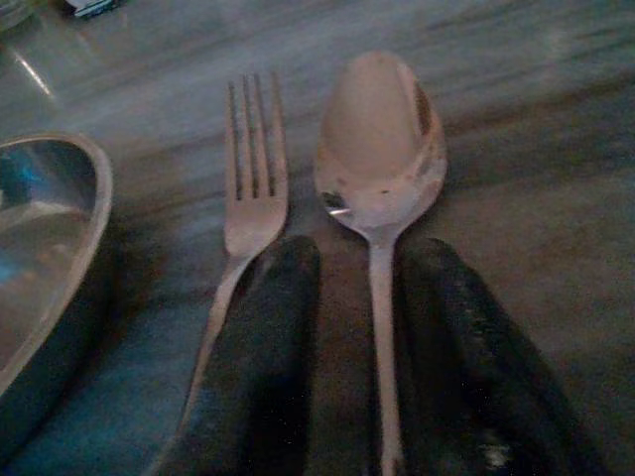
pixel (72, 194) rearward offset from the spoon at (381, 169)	3.0 centimetres.
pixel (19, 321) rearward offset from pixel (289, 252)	2.6 centimetres.
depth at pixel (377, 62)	12.5 centimetres.
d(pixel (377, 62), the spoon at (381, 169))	3.3 centimetres.
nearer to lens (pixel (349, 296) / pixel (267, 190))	Pixel (349, 296).
